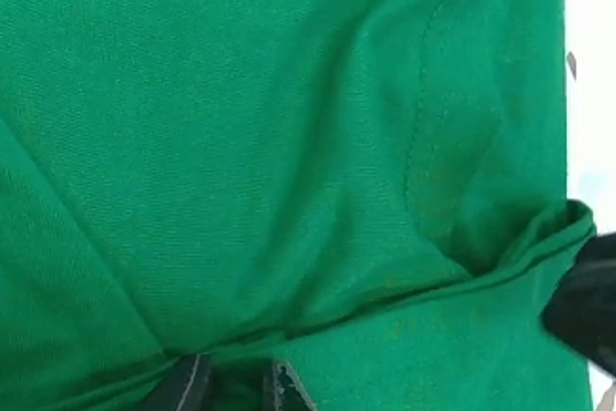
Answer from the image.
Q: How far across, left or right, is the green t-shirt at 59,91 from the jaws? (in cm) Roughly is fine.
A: 3 cm to the left
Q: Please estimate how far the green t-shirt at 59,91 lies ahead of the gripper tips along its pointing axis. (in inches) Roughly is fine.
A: roughly 1 in
